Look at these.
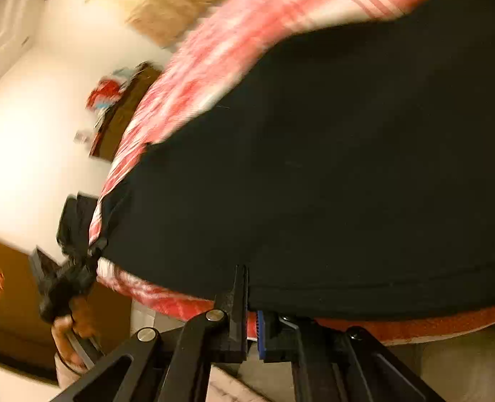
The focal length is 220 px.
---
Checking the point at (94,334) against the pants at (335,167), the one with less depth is the pants at (335,167).
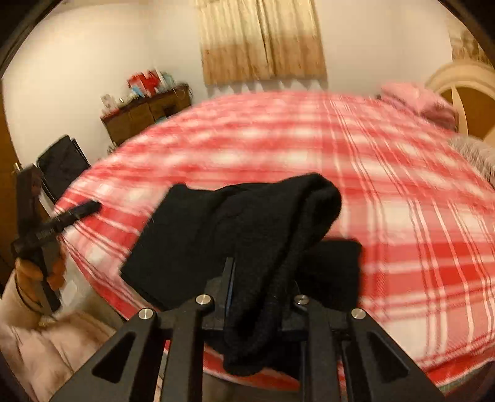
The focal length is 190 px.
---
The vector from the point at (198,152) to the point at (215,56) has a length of 189.8 centimeters.
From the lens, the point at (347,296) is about 13.4 centimeters away.
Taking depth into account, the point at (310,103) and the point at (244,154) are 53.6 centimeters apart.
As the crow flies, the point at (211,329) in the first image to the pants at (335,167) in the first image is 9.7 centimeters.
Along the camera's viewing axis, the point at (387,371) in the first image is 4.1 centimeters out.
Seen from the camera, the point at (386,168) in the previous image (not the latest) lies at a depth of 9.3 centimeters.
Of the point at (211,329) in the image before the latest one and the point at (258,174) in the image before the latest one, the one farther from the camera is the point at (258,174) in the image before the latest one.
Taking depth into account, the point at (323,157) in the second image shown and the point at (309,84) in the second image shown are 180.9 centimeters apart.
